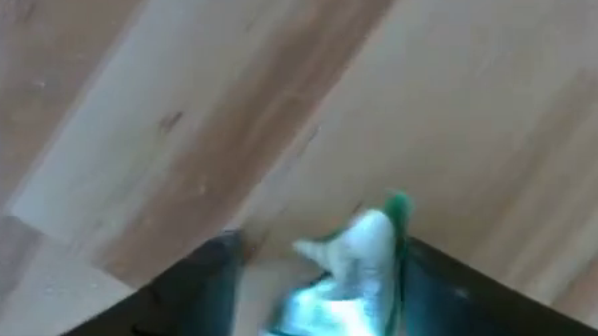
Does the crumpled packet seen at (338, 305) lie beyond 2.1 in of the camera?
A. Yes
B. No
Answer: A
From where this photo was taken, how far away is the spot at (477, 209)?
A. 4 in
B. 9 in
C. 2 in
Answer: A
What's the depth to the spot at (590, 4)? A rough figure will do.
Answer: 4 in
What depth does the camera see the spot at (561, 242) at?
A. 8 in
B. 15 in
C. 5 in
D. 3 in
Answer: C
How far apart are the spot at (90, 326) and the crumpled packet seen at (338, 305) in real space, point to point? A rough figure will do.
Answer: 2 in
Say the depth of the spot at (498, 63).
A. 8 in
B. 4 in
Answer: B
From the camera's point of view, how much farther is the spot at (338, 38) than the spot at (196, 311)? A rough figure will do.
Answer: 1 in
